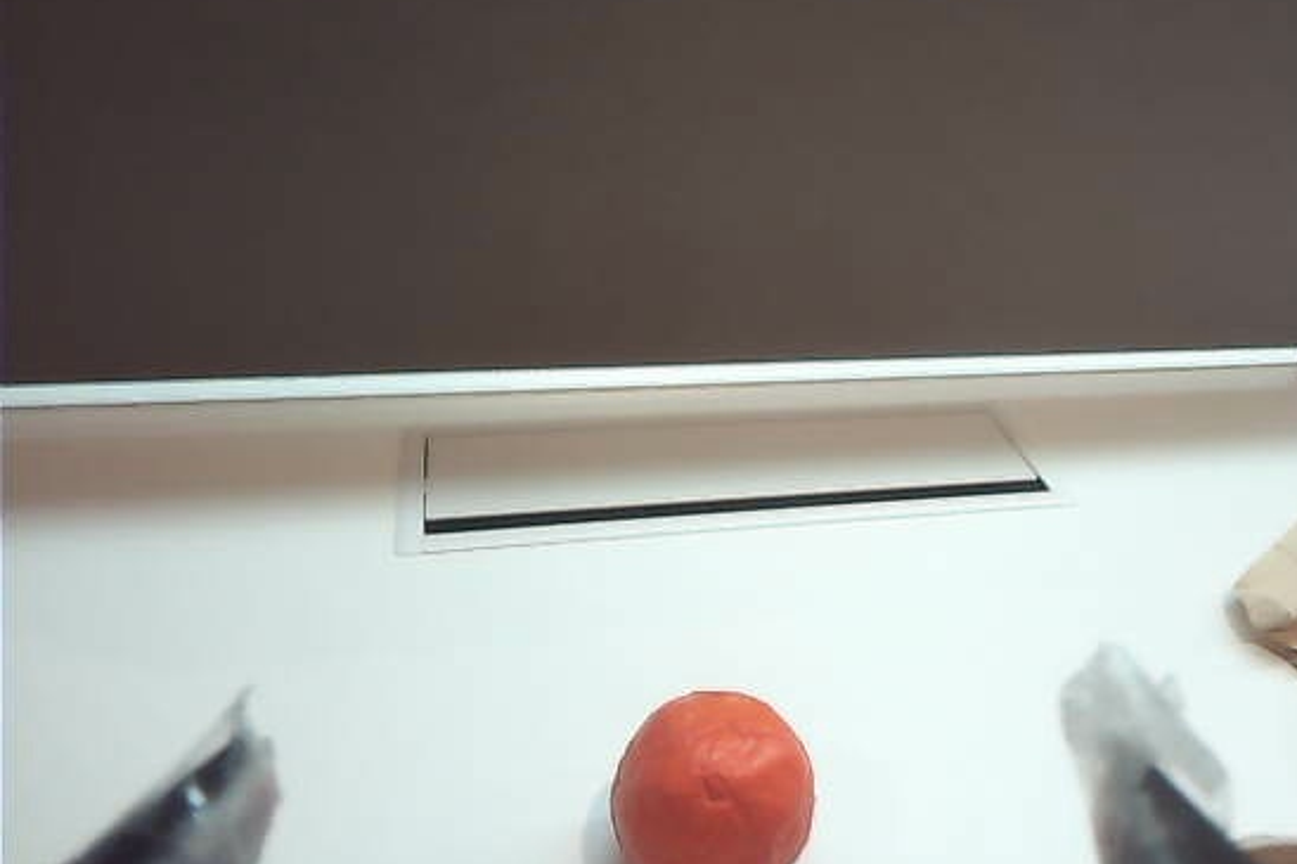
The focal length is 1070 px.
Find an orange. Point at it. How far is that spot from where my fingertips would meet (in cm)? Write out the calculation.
Where the fingertips would meet: pixel (672, 776), depth: about 9.5 cm
Orange: pixel (713, 798), depth: about 36.9 cm
Forward = object depth - fingertip depth = 36.9 - 9.5 = 27.4 cm
Right of the fingertips: about -1.3 cm
Down from the fingertips: about 11.7 cm
Straight-line distance = sqrt(forward^2 + right^2 + down^2) = sqrt(27.4^2 + (-1.3)^2 + 11.7^2) = 29.8 cm
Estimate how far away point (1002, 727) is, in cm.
49.6
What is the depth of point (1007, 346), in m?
0.77
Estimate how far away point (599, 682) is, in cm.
49.1
